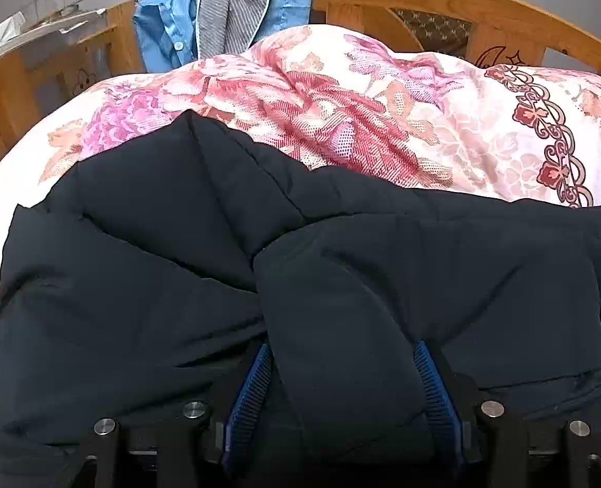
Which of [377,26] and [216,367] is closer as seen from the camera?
[216,367]

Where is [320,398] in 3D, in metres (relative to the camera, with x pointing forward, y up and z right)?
(0.086, -0.046, 0.005)

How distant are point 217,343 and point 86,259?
0.069 metres

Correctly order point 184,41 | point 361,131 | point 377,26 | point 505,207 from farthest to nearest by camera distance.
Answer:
point 184,41, point 377,26, point 361,131, point 505,207

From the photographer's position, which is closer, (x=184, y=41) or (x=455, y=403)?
(x=455, y=403)

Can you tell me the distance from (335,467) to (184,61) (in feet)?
2.510

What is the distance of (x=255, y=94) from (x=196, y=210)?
0.138 m

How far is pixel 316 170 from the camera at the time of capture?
0.136 m

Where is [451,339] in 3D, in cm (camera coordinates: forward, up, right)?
(10.6, -3.6, 5.7)

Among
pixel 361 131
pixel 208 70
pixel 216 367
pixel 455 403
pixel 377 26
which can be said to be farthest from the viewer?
pixel 377 26

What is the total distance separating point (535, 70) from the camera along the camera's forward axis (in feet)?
0.625

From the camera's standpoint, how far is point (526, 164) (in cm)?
17.7

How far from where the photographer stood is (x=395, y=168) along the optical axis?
0.643ft

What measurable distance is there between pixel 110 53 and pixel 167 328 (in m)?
0.845

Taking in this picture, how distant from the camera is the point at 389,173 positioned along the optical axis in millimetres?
196

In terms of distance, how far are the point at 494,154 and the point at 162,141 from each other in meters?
0.208

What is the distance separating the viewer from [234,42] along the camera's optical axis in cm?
59.2

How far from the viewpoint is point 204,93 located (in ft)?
0.760

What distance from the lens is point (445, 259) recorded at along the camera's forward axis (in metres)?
0.112

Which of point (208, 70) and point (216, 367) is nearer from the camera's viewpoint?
point (216, 367)

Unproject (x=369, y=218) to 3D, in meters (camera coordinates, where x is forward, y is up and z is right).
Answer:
(0.117, 0.010, 0.026)

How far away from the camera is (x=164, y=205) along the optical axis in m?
0.124

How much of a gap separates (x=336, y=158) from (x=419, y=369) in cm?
14.7
